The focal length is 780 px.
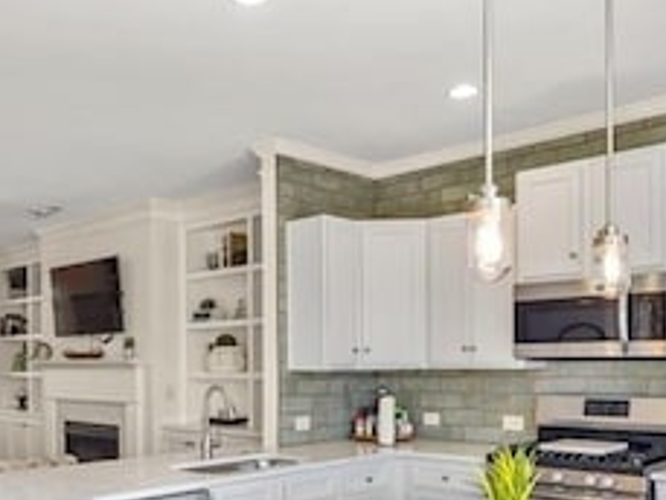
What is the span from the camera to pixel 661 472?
3583 mm

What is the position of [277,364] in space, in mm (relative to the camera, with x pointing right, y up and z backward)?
(-353, -703, -4637)

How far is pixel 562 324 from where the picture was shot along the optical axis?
4215 millimetres

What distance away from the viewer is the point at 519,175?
4.41m

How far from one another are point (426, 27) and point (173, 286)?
3437 mm

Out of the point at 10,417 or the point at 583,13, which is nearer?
the point at 583,13

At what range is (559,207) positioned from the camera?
4237mm

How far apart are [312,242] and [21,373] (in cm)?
480

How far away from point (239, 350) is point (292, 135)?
172 cm

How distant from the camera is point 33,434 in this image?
7579 millimetres

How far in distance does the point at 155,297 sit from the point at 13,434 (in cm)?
316

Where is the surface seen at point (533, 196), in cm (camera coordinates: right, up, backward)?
(101, 25, -433)

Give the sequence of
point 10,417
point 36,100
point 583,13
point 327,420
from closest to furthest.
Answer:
1. point 583,13
2. point 36,100
3. point 327,420
4. point 10,417

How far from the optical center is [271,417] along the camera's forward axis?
4.57 m

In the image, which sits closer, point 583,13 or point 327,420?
point 583,13

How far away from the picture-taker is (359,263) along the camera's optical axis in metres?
4.89

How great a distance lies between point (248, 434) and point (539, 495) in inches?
83.6

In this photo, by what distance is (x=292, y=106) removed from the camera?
4168mm

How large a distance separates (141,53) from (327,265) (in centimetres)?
180

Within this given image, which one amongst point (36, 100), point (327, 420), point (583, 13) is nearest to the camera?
point (583, 13)

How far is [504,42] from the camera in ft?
11.4

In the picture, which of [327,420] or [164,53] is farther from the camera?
[327,420]

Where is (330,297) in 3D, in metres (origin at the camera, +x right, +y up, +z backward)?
(-0.05, -0.31, -4.72)
